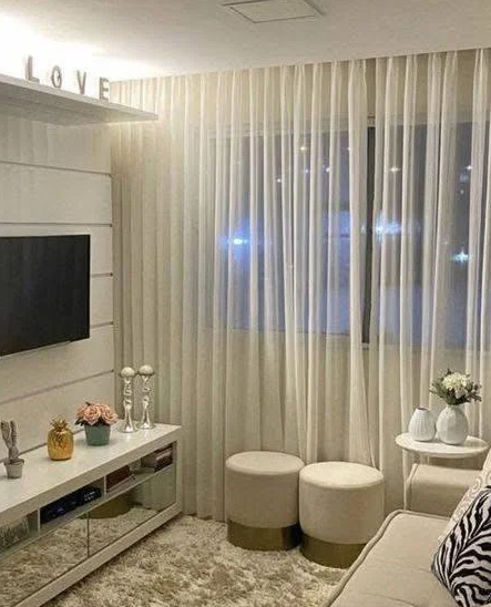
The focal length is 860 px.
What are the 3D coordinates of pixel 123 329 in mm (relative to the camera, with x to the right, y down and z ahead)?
(-759, 162, 5335)

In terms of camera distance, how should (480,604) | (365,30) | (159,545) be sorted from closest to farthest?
1. (480,604)
2. (365,30)
3. (159,545)

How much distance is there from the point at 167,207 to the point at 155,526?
1.87m

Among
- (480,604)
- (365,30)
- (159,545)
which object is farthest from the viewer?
(159,545)

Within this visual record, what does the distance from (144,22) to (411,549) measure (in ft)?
8.06

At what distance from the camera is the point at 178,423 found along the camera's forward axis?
5.23 m

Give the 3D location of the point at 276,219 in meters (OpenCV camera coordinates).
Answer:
(0.17, -0.47, 4.91)

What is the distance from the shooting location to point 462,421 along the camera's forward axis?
14.2ft

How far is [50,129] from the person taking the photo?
4.61 meters

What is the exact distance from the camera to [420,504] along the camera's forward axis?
3983 mm

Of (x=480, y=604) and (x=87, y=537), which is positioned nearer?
(x=480, y=604)

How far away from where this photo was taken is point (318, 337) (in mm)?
4850

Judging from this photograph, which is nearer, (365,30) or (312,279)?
(365,30)

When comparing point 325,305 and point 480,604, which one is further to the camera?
point 325,305

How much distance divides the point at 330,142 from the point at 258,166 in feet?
1.45

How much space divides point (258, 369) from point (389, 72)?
5.81ft

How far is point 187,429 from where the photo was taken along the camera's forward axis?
17.1 feet

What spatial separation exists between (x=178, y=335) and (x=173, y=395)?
38 centimetres

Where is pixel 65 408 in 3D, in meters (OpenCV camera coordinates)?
(-1.02, 0.59, 4.82)

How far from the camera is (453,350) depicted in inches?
180

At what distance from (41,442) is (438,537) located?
215 cm

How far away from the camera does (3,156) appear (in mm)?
4231

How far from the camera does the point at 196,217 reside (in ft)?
16.8
